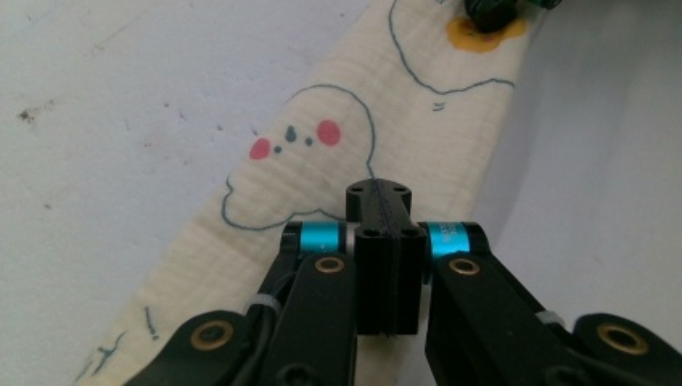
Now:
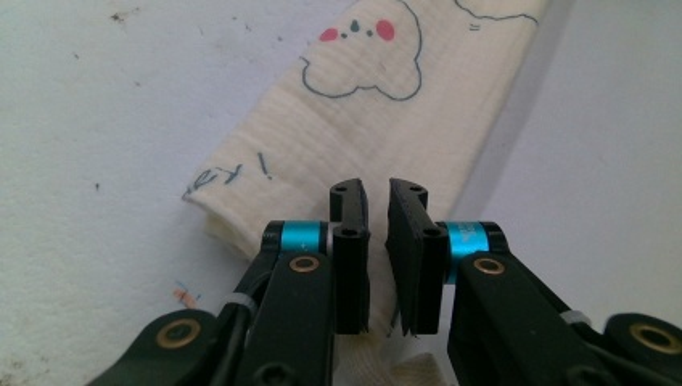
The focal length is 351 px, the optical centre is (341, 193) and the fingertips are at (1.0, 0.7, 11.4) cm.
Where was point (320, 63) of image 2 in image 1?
[246, 190]
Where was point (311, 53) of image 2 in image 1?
[237, 176]
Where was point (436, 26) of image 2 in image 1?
[392, 115]
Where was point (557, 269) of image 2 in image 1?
out of view
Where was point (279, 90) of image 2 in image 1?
[193, 226]
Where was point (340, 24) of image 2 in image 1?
[273, 133]
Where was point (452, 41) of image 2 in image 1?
[413, 129]
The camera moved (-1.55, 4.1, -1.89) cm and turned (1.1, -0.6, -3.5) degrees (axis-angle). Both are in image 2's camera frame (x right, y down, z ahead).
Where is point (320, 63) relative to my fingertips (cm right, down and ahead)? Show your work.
Match in image 1: (246, 190)
Lens distortion: small
With the camera's turn undone = (246, 190) rotated by (-1.1, 0.6, 3.5) degrees = (250, 191)
Parallax in y = 191 - 63 = 128 px
Pixels from centre = 191 - 193 = -2 px
Depth = (focal length * move down - pixels from centre * move ahead) / parallax = (351 * 4.1 - (-2) * (-1.89)) / 128 = (1439.1 - 3.78) / 128 = 1435.32 / 128 = 11.2 cm
Right of the camera = (x - centre x) * depth / focal length = (320 - 341) * 11.2 / 351 = -0.7 cm
Down from the camera = (y - centre y) * depth / focal length = (63 - 193) * 11.2 / 351 = -4.1 cm
Offset = (right, down, depth) - fingertips = (-0.7, -4.1, 11.2) - (1.0, 0.7, 11.4) = (-1.7, -4.8, -0.2) cm
Would the fingertips close on that exact spot? no
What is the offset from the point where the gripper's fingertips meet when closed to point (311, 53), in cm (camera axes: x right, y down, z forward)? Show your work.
Match in image 1: (237, 176)
Lens distortion: small
With the camera's turn undone = (237, 176) rotated by (-1.1, 0.6, 3.5) degrees = (242, 177)
Parallax in y = 177 - 53 = 124 px
Pixels from centre = 177 - 193 = -16 px
Depth = (focal length * move down - pixels from centre * move ahead) / parallax = (351 * 4.1 - (-16) * (-1.89)) / 124 = (1439.1 - 30.24) / 124 = 1408.86 / 124 = 11.4 cm
Right of the camera = (x - centre x) * depth / focal length = (311 - 341) * 11.4 / 351 = -1.0 cm
Down from the camera = (y - centre y) * depth / focal length = (53 - 193) * 11.4 / 351 = -4.5 cm
Offset = (right, down, depth) - fingertips = (-1.0, -4.5, 11.4) - (1.0, 0.7, 11.4) = (-2.0, -5.2, 0.0) cm
Would the fingertips close on that exact spot? no
